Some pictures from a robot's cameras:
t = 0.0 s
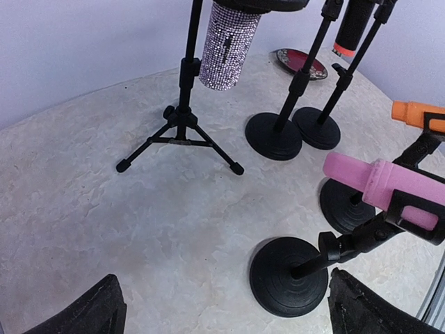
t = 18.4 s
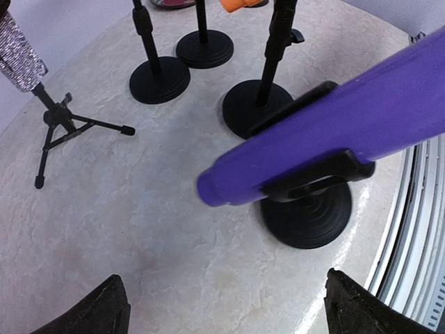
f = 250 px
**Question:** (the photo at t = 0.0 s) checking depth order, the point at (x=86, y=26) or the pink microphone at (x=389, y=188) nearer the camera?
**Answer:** the pink microphone at (x=389, y=188)

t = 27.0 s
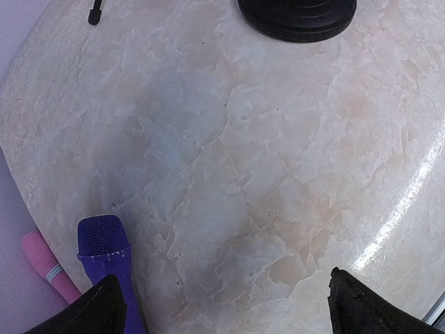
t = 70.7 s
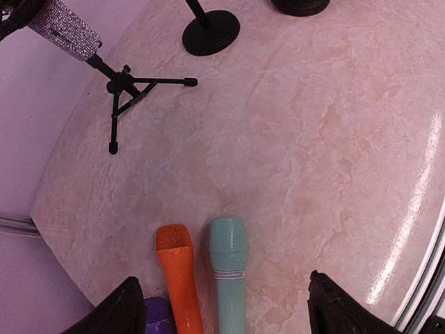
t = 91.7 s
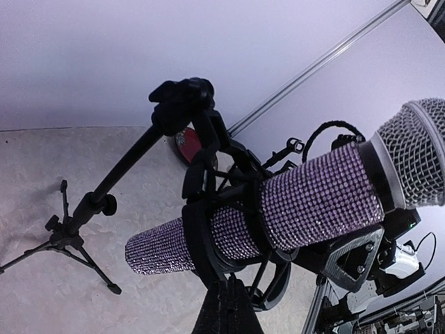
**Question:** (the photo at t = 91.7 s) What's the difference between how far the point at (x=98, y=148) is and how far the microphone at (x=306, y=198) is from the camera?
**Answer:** approx. 31.7 cm

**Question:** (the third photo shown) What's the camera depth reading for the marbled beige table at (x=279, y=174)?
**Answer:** approx. 18.1 cm

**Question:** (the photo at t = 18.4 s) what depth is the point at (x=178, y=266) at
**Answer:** approx. 28.0 cm

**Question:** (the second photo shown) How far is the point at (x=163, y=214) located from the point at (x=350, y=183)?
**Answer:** approx. 26.1 cm

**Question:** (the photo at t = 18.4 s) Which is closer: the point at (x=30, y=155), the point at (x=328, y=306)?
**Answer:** the point at (x=328, y=306)

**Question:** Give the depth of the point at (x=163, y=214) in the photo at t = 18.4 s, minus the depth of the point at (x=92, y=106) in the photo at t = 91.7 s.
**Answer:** -9.1 cm

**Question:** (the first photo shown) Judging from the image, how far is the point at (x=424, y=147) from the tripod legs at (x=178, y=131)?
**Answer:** approx. 34.7 cm

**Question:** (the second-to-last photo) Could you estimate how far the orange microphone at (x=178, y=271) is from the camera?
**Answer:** approx. 27.0 cm

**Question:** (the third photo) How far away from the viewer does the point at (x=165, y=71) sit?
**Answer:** approx. 21.8 cm

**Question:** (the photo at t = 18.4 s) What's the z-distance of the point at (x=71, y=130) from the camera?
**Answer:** approx. 34.0 cm

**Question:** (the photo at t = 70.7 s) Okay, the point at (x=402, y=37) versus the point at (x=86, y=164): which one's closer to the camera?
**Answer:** the point at (x=402, y=37)

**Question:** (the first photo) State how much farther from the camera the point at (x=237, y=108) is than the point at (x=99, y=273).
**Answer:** approx. 22.3 cm

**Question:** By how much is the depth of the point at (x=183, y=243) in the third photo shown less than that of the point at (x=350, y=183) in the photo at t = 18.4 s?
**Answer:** 12.4 cm

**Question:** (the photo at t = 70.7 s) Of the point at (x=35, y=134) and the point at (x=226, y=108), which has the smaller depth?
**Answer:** the point at (x=226, y=108)

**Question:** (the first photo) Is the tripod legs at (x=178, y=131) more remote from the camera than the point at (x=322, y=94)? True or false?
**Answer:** false

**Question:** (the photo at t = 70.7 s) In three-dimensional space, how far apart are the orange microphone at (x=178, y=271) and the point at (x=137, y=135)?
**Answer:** approx. 23.8 cm

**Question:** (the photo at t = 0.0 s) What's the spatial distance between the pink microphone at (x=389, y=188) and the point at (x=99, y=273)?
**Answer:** approx. 31.1 cm

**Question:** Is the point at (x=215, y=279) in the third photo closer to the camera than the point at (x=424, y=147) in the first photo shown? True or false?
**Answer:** true

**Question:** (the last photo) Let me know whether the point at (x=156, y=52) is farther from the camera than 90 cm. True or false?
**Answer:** false

